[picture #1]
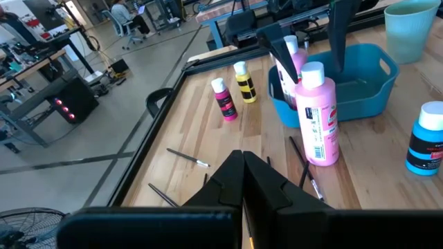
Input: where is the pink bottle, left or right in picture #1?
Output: right
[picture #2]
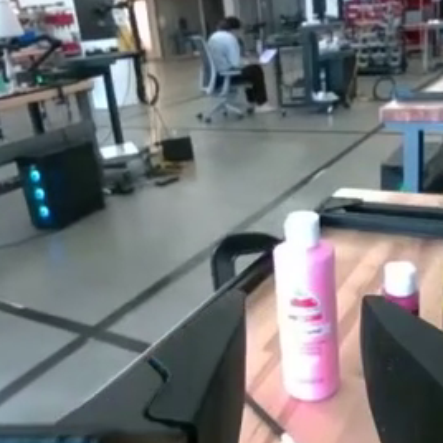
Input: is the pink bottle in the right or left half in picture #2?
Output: right
